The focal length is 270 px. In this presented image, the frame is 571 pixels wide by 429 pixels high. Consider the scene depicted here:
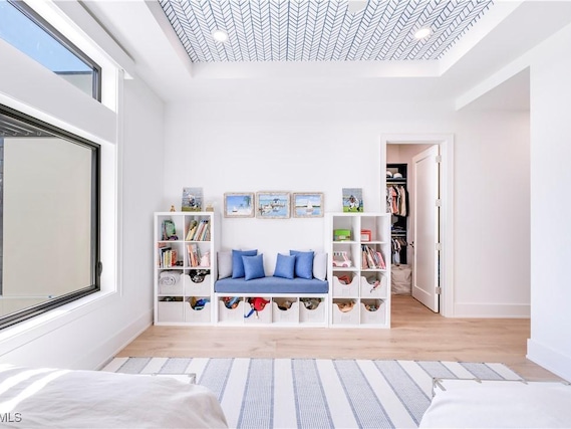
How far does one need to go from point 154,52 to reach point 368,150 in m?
2.53

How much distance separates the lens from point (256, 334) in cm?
280

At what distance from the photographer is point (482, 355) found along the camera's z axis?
249 centimetres

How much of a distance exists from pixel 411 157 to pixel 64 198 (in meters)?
4.47

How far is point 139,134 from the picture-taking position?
2.74 m

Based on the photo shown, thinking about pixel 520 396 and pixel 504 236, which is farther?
pixel 504 236

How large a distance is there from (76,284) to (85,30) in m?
1.86

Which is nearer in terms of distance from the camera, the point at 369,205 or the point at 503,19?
the point at 503,19

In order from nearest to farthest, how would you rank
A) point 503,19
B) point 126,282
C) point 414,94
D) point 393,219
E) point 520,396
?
point 520,396 → point 503,19 → point 126,282 → point 414,94 → point 393,219

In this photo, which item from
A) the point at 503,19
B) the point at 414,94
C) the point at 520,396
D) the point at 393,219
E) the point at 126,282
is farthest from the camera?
the point at 393,219

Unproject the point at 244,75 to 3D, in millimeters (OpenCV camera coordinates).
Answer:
(-421, -1399, 2727)

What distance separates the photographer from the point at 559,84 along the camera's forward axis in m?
2.20

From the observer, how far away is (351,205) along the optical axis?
3.39m

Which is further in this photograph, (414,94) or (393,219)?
(393,219)

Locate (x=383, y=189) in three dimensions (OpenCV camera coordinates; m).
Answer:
(1.21, -0.31, 3.44)

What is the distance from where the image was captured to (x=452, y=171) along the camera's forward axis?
11.2ft

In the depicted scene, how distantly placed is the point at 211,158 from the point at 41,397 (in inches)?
116

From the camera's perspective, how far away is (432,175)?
3689mm

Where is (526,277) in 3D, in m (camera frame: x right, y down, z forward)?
(2.88, 0.76, 3.41)

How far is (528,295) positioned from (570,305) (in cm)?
158

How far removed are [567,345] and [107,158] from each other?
3930mm

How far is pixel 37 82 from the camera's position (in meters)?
1.52

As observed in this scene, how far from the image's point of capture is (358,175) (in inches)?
136
